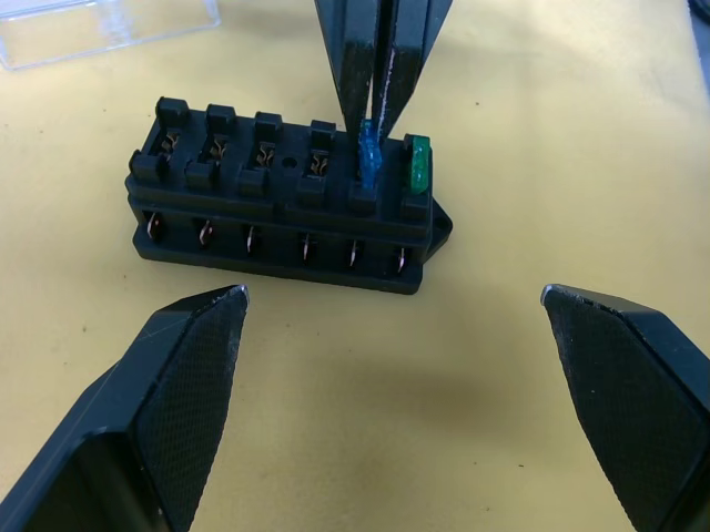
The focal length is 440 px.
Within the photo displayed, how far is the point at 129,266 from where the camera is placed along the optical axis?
5.46 inches

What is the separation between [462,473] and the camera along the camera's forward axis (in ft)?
0.364

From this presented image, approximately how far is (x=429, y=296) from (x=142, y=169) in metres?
0.092

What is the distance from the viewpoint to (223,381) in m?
0.087

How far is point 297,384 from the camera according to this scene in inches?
4.82

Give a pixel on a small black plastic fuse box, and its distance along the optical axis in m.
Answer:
(285, 211), 0.123 m

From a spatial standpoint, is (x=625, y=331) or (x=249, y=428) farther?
(x=249, y=428)

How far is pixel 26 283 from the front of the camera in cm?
13.2

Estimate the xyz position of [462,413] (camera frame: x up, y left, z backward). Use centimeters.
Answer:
(-4.1, -2.9, -11.8)

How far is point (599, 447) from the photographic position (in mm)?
81

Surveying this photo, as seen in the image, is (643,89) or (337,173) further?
(643,89)

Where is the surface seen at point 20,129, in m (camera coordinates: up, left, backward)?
(0.050, 0.125, -0.162)

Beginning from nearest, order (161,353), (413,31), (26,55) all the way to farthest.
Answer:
(161,353)
(413,31)
(26,55)

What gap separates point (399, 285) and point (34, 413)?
0.105 meters

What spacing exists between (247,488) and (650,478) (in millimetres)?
86

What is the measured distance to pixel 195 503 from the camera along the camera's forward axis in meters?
0.072

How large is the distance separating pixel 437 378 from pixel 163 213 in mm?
92

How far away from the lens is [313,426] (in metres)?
0.117

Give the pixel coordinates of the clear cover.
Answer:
[104, 29]
